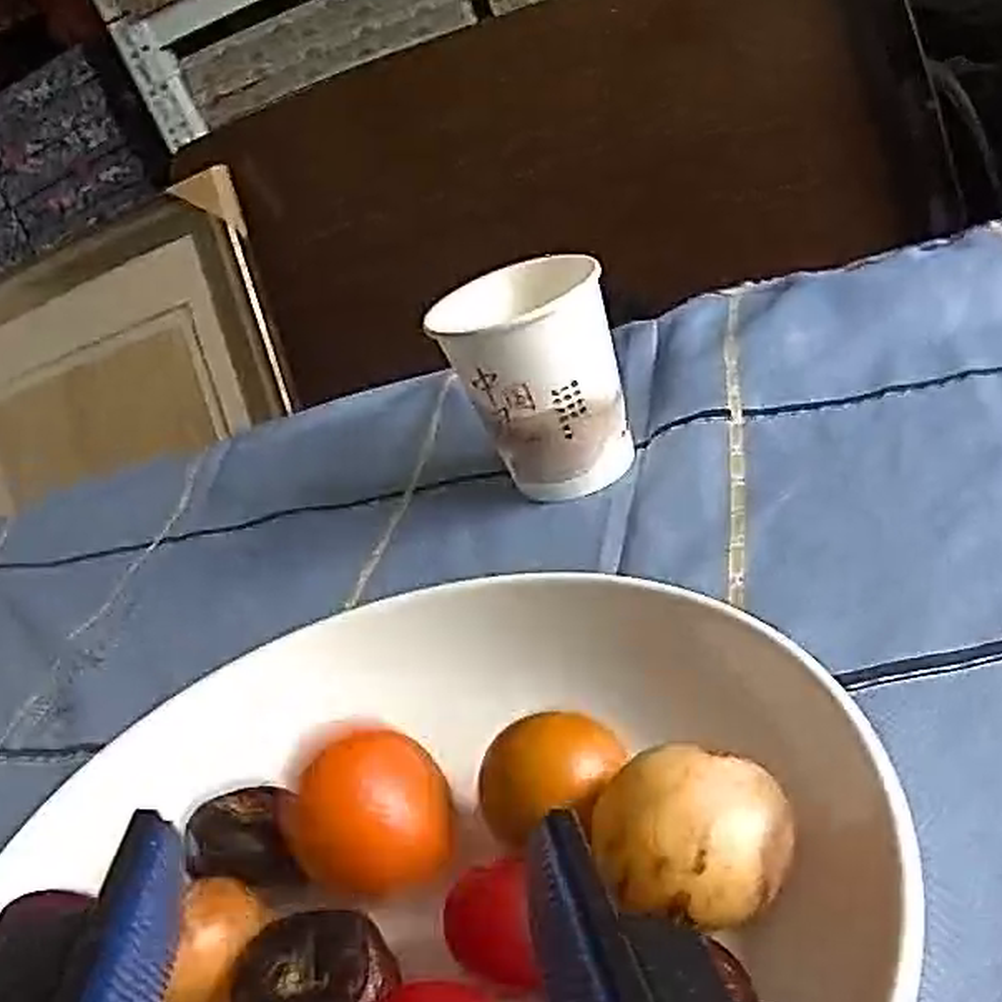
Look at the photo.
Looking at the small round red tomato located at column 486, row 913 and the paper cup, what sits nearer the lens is the small round red tomato.
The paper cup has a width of 2.4 in.
